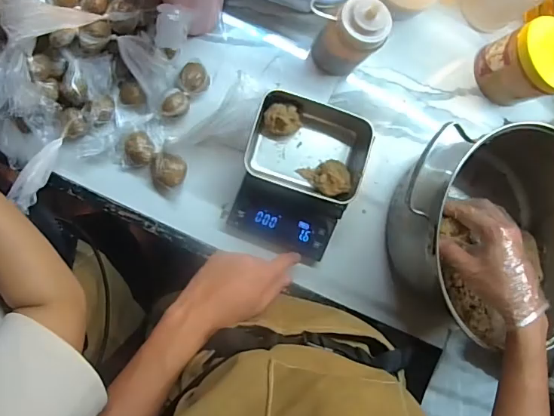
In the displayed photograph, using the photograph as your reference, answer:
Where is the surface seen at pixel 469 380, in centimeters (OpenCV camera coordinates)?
(30.4, 26.3, 64.3)

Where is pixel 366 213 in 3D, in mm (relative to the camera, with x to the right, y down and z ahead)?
(119, 6, 614)

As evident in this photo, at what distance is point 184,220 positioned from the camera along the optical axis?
583 millimetres

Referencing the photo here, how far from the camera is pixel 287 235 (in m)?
0.582

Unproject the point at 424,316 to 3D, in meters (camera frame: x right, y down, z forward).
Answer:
(0.213, 0.152, 0.627)

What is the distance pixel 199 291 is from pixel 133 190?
0.588ft

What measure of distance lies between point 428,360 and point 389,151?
0.995 ft

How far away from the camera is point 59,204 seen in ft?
4.381

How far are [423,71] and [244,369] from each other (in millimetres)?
486

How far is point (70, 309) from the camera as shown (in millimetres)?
378

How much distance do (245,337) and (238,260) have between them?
94 millimetres

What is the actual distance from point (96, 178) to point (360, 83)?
373 millimetres

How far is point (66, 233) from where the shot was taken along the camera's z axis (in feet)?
1.792

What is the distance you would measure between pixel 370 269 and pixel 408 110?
0.227m

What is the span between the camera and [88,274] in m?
0.589

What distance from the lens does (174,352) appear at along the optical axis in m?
0.437

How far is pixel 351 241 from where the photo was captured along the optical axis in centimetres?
61.4

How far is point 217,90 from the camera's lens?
576mm
